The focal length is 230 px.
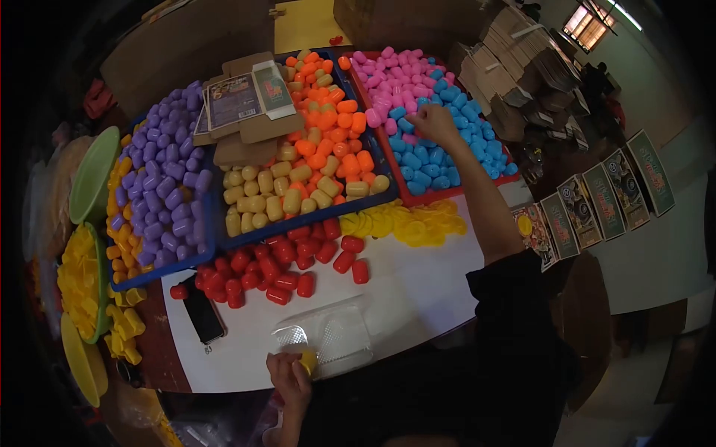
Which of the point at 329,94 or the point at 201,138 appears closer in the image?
the point at 201,138

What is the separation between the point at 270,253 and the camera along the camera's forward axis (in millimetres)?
410

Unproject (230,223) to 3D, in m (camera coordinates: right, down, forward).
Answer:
(-0.268, 0.002, 0.372)

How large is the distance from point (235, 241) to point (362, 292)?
0.27 metres

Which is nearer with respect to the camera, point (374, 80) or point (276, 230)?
point (276, 230)

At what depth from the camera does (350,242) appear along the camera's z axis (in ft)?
1.50

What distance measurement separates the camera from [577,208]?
398 millimetres

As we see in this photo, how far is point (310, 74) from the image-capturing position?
547 mm

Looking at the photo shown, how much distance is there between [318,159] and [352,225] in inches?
6.15

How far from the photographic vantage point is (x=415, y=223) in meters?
0.48

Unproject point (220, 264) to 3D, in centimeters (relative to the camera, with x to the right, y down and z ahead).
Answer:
(-29.2, 8.0, 36.3)

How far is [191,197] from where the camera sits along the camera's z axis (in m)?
0.36

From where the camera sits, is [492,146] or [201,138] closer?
[201,138]

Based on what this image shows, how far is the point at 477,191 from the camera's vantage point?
13.09 inches

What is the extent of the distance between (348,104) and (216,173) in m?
0.33

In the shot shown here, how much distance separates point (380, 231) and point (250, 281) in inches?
10.97

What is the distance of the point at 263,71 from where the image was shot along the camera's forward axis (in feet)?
1.44

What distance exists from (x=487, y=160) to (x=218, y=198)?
0.60 metres

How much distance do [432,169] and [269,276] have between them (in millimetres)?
401

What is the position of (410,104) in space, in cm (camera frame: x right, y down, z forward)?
(9.7, -31.0, 53.9)

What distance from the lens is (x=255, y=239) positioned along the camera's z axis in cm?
37.9
